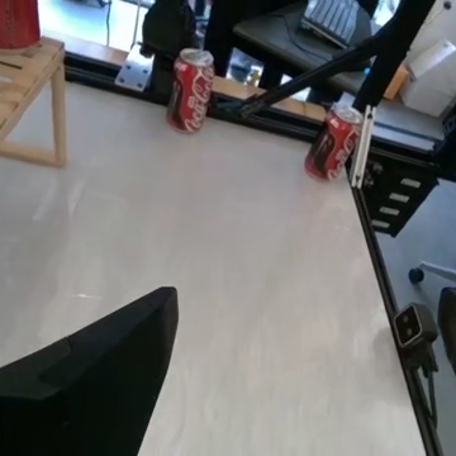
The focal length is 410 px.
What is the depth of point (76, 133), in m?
0.61
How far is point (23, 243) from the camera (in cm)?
45.8
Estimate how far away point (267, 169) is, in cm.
70.6
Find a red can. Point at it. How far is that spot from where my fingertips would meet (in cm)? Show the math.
Where the fingertips would meet: at (306, 303), depth ≈ 11.0 cm
Red can: at (193, 82), depth ≈ 63.8 cm
Forward = object depth - fingertip depth = 63.8 - 11.0 = 52.8 cm
Right of the fingertips ≈ -12.7 cm
Down from the fingertips ≈ -25.1 cm
Total distance = √(forward² + right² + down²) = √(52.8² + (-12.7)² + (-25.1)²) = 59.8 cm
